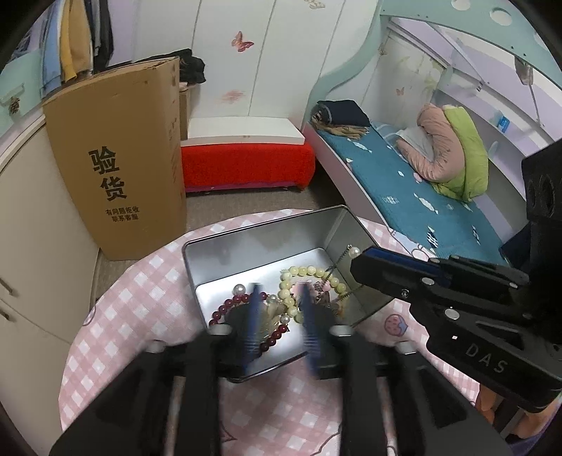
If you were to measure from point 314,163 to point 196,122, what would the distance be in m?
0.76

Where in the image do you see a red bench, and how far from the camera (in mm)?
(246, 165), 1132 mm

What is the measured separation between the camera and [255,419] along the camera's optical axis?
12.4cm

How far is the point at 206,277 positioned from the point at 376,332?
0.17 meters

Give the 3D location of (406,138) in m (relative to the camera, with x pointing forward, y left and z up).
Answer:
(1.212, -0.859, 0.671)

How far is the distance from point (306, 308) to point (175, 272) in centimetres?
14.7

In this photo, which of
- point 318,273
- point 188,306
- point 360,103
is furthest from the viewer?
point 360,103

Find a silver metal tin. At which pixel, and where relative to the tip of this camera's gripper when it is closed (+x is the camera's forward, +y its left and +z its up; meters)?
[246,242], offset (0.036, 0.027, 0.029)

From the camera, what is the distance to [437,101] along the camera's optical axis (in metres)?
1.31

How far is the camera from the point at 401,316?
0.21m

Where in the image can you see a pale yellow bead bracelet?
[306,270]

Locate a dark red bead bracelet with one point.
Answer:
[225, 309]

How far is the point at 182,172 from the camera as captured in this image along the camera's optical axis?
3.118ft

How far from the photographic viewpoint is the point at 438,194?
109.0cm

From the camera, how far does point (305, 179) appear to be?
135.5 centimetres

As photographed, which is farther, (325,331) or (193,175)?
(193,175)

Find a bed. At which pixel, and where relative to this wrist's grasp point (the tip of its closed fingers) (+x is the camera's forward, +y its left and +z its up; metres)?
(404,196), offset (0.805, -0.599, 0.225)

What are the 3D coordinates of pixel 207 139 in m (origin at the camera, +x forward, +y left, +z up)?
(0.995, 0.383, 0.495)

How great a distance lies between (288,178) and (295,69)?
0.73m

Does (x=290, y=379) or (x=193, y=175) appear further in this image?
(x=193, y=175)

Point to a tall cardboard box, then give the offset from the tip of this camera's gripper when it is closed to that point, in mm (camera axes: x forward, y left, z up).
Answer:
[119, 154], offset (382, 515, 291)

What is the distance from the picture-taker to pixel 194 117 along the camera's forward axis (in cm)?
114.7

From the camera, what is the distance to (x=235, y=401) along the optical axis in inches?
5.16
